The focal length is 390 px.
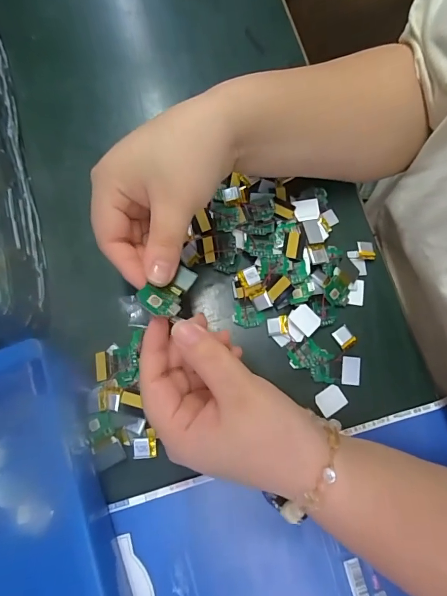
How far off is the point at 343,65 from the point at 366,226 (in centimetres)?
12.7

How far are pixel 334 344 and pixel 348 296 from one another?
0.138ft

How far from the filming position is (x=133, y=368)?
299 millimetres

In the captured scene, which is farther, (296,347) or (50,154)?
(50,154)

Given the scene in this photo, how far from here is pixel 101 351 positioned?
1.018 feet

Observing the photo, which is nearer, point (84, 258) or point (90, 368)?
point (90, 368)

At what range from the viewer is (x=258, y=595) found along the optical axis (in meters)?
0.28

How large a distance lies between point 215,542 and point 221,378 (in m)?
0.15

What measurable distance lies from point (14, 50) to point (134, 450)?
1.263ft

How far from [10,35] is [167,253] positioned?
325 millimetres

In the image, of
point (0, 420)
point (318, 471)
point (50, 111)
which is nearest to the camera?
point (318, 471)

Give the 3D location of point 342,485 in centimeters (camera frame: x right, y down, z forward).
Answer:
(6.6, 10.3, 21.7)

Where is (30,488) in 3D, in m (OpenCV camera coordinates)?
(-0.131, 0.129, 0.275)

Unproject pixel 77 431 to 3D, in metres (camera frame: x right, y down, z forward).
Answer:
(-0.106, 0.097, 0.292)

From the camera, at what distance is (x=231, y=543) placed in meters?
0.29

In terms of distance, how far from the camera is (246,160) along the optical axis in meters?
0.27

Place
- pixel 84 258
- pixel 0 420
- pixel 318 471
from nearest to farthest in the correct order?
pixel 318 471
pixel 0 420
pixel 84 258

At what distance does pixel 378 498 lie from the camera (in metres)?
0.22

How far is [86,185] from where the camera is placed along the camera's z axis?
360mm

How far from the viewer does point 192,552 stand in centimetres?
28.0

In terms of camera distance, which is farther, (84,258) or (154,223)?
(84,258)

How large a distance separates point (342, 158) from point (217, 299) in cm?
15.0

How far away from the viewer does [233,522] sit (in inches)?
11.33
